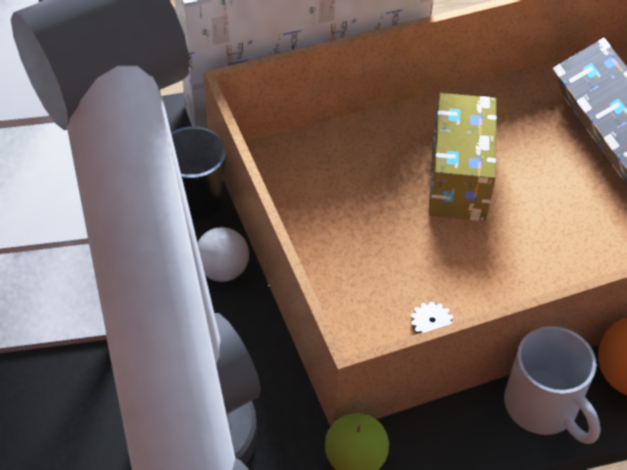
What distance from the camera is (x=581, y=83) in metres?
1.289

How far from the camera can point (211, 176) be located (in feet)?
3.856

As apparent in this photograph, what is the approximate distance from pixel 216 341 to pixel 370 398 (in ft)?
0.606

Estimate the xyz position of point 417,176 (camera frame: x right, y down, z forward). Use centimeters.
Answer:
(12.0, -6.7, 128.2)

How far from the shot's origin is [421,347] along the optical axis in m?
1.012

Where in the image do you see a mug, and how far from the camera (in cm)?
(556, 370), 111.5 cm

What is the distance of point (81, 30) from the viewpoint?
72.5cm

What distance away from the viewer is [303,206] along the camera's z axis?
125.2 centimetres

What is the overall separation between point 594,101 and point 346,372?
1.598 feet

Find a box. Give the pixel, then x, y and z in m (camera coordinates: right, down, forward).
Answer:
(463,157), at (0.162, -0.084, 1.202)

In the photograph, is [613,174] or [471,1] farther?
[471,1]

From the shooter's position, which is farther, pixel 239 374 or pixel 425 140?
pixel 425 140

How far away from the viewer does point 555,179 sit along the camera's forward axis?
50.54 inches

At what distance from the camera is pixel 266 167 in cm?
128.5

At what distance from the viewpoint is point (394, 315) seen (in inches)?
45.79

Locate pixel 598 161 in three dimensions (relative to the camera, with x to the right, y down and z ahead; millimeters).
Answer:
(333, -87, 1303)

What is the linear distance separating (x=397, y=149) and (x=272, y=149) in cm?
14.6

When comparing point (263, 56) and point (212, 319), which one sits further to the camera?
point (263, 56)

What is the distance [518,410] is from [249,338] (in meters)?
0.281
